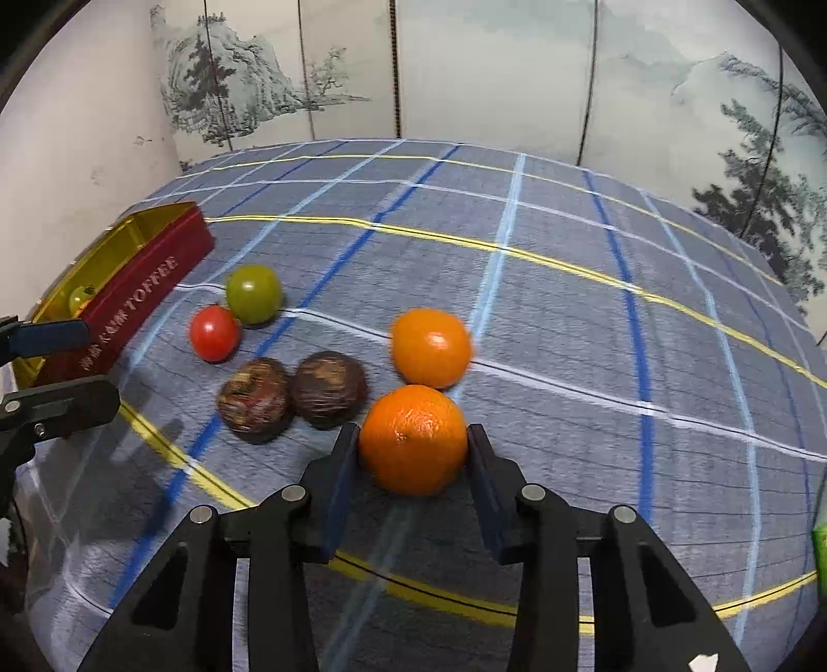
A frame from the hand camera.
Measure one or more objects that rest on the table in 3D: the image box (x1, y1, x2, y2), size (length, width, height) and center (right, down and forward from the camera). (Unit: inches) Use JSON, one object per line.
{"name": "dark brown round fruit", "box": [217, 358, 293, 444], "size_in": [1.4, 1.2, 0.9], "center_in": [-2.6, 1.2, 5.0]}

